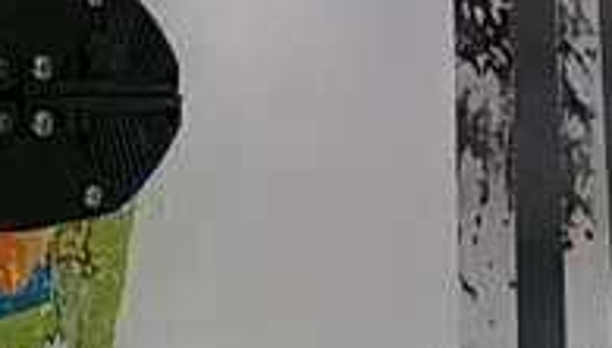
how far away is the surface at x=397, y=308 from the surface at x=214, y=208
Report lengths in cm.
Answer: 17.7 cm.
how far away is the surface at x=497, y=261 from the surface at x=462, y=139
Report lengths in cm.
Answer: 38.7 cm.
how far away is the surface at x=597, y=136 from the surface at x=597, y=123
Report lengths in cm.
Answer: 5.2 cm.
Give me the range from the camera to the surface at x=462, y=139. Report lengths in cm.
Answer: 191.5 cm.
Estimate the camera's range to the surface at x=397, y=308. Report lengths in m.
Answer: 0.512 m.
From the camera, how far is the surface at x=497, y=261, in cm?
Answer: 200.5 cm.
